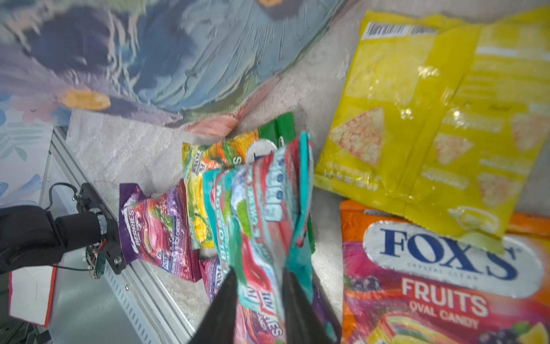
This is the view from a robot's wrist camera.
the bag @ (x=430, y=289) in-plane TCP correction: Right 4.8 in, then down 1.7 in
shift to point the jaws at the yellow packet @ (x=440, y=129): Right 5.0 in, then up 2.1 in
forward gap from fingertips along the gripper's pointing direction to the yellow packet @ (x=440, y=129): 2.7 in
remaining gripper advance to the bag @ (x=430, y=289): 1.0 in
